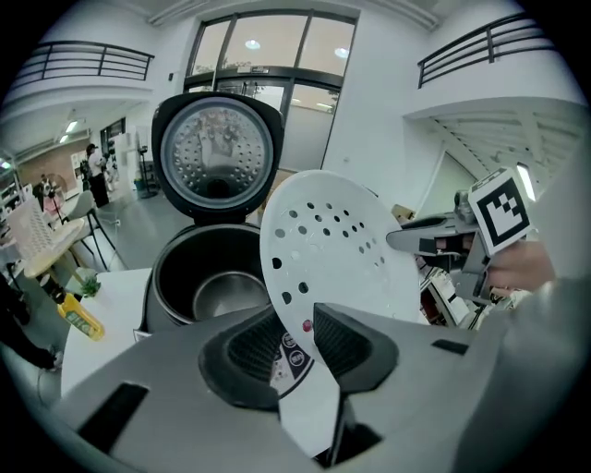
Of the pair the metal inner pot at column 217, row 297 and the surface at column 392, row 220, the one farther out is the metal inner pot at column 217, row 297.
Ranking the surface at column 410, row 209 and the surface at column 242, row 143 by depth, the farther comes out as the surface at column 410, row 209.
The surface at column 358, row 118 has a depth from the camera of 1876 mm.
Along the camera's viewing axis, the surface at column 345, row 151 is 2224 mm out.
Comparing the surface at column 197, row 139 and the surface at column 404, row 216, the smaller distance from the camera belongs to the surface at column 197, row 139.
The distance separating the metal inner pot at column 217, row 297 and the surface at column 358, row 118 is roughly 2980 mm.
